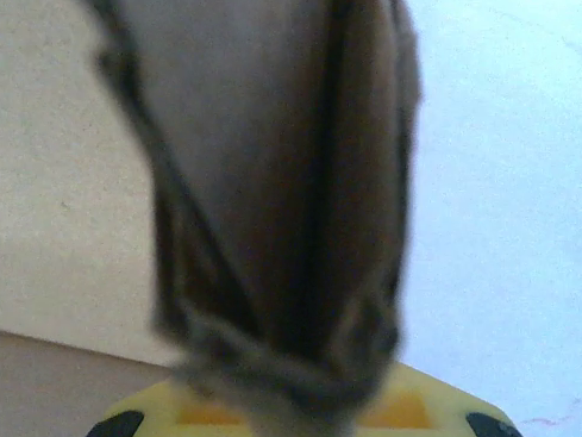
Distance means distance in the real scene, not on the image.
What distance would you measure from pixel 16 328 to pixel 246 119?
0.471 ft

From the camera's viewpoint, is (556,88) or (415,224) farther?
(556,88)

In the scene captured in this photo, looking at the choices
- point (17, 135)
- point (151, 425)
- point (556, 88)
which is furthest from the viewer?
point (556, 88)

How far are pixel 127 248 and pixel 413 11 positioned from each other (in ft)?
0.69

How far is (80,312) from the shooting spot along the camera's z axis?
180 mm

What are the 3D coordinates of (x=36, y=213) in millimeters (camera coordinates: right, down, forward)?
(-108, -2, 199)

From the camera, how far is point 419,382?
73 millimetres

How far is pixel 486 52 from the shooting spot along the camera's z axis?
256 mm

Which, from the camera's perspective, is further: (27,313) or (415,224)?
(415,224)

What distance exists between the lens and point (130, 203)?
203 mm

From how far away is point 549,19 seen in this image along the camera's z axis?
27.2 centimetres

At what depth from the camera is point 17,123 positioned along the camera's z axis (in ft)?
0.72

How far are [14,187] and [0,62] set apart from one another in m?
0.08

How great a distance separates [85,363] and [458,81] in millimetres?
219

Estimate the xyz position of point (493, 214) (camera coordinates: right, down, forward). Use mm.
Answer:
(90, -2, 207)

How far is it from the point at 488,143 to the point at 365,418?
187 mm

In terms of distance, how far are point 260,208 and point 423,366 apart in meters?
0.12

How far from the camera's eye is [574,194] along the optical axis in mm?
214

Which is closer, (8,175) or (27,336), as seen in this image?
(27,336)

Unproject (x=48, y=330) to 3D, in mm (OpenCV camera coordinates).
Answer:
(-91, 42, 177)

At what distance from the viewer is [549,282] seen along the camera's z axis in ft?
0.63

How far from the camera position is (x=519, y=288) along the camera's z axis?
0.19 m

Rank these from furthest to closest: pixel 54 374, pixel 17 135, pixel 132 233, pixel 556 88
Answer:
pixel 556 88
pixel 17 135
pixel 132 233
pixel 54 374
